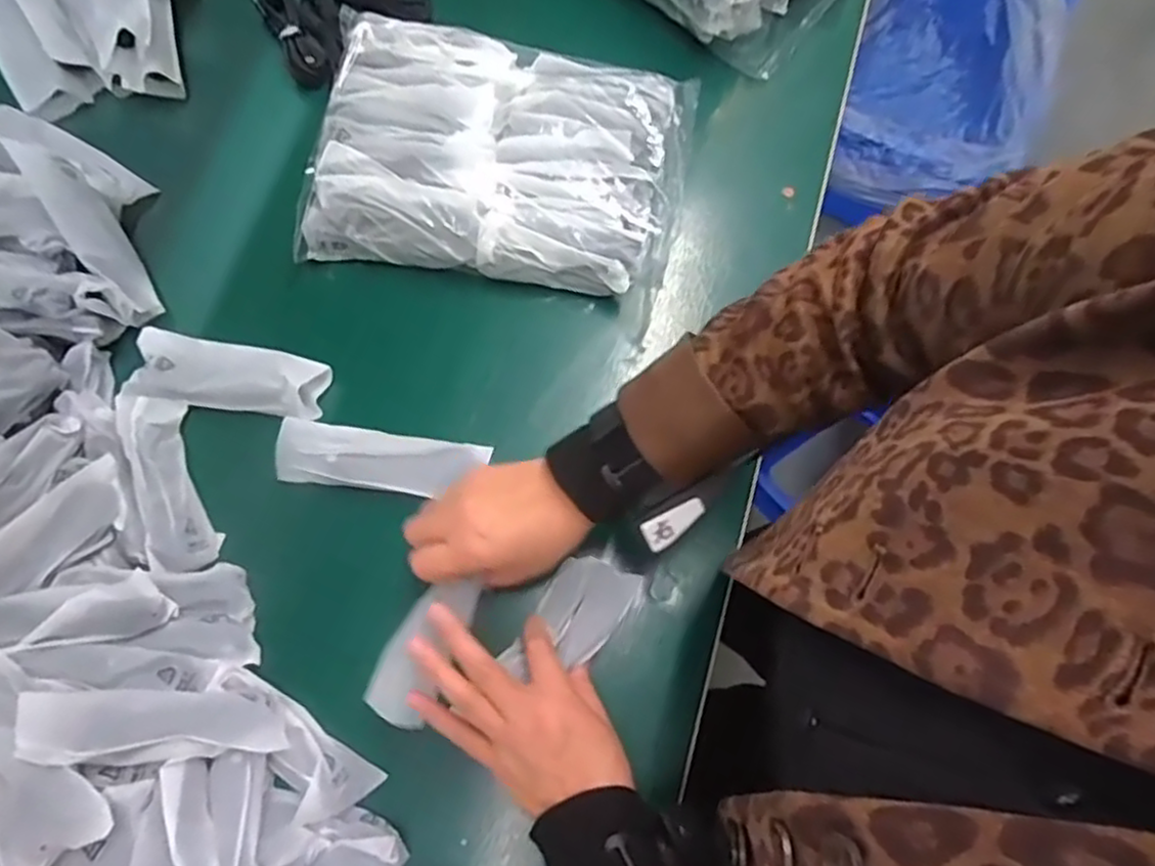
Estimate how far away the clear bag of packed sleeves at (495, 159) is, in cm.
58.7
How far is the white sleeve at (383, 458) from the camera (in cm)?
54.0
